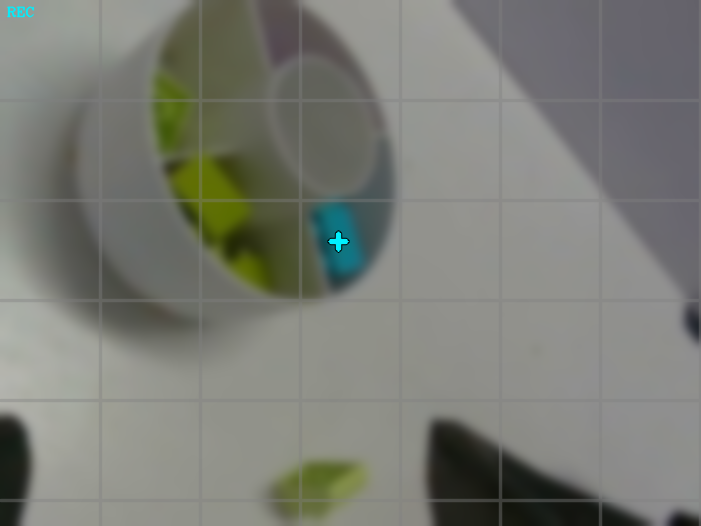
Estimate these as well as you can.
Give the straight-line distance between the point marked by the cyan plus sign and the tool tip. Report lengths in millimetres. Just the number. 218
